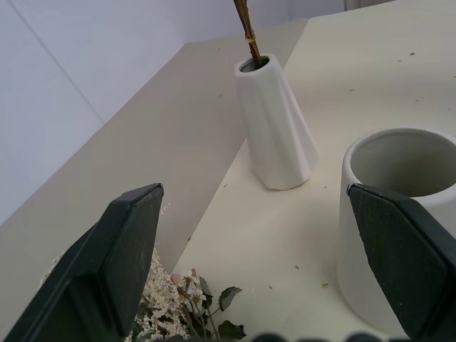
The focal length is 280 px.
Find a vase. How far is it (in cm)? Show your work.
Pixel: (283, 156)
Opposite edges: (246, 130), (302, 114)
Span in the image = √((302 − 246)² + (130 − 114)²) = 58 px
Real span ≈ 6.1 cm
Depth = focal length × real span / span in the image = 280 × 6.1 / 58 = 29.4 cm
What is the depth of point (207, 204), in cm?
36.6
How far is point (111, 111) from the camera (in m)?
0.704
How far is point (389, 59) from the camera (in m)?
0.449
